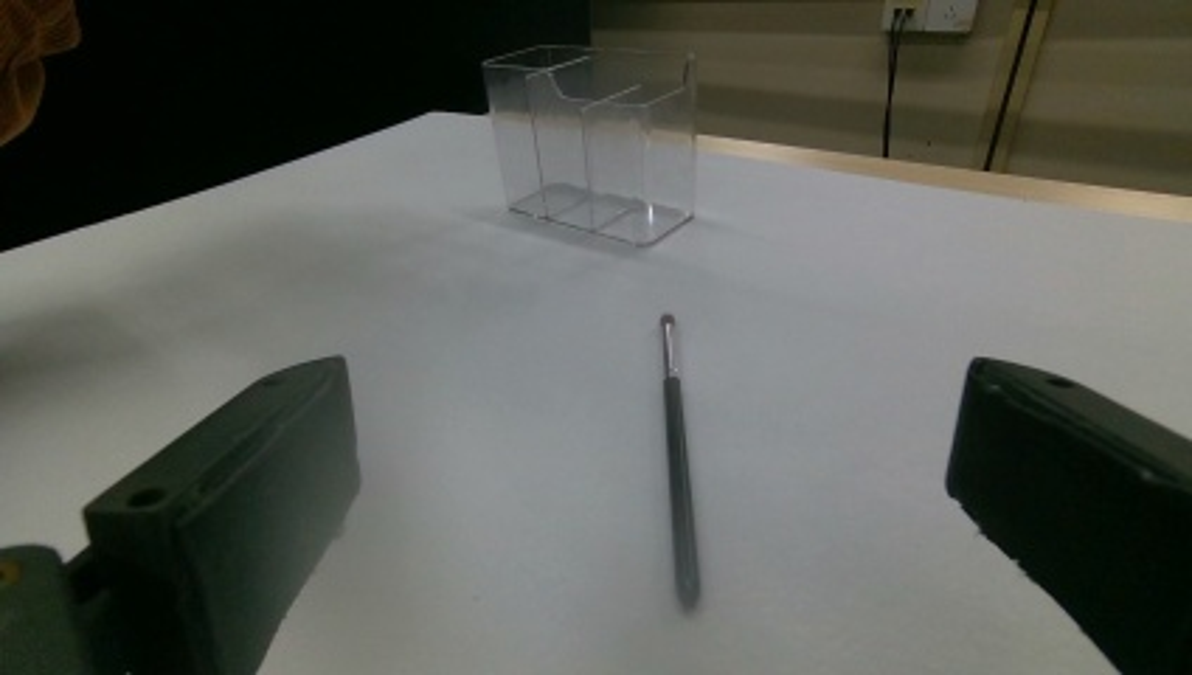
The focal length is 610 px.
From this photo, how wide is the organizer, in cm? Number only.
13.0
How far does the camera sit from the organizer, in cm? Number only.
34.1
